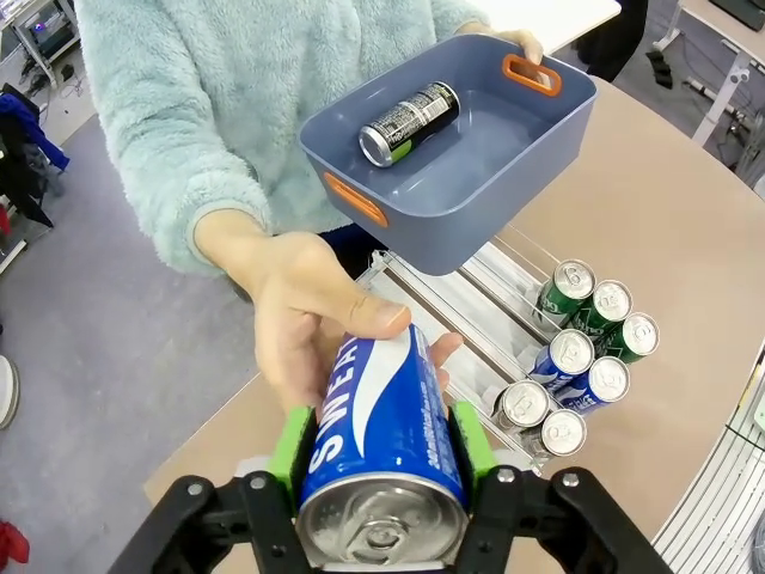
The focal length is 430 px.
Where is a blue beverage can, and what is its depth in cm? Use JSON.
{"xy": [384, 499], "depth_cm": 10.0}
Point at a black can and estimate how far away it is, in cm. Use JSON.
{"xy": [423, 114], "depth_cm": 44.2}
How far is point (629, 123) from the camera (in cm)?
74.5
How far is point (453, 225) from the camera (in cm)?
34.3
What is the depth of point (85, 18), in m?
0.293
